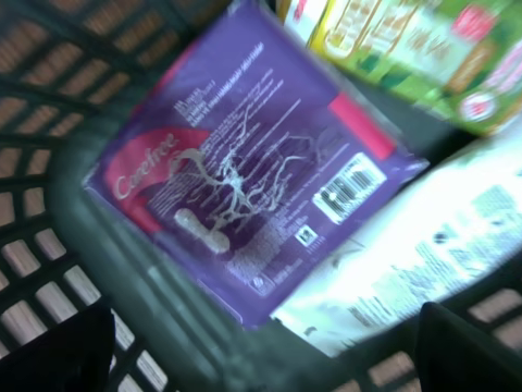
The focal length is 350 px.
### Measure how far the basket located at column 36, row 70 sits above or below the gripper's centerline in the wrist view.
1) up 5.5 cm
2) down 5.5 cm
1) up 5.5 cm

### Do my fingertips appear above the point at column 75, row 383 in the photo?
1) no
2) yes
2) yes

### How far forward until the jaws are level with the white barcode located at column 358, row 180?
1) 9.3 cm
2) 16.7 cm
1) 9.3 cm

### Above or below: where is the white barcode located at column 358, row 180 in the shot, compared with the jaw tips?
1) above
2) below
1) above

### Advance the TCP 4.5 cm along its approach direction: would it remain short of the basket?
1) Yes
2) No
1) Yes

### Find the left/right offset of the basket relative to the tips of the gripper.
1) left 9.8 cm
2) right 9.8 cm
1) left 9.8 cm

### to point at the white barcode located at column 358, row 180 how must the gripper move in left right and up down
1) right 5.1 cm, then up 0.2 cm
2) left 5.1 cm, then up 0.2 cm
1) right 5.1 cm, then up 0.2 cm

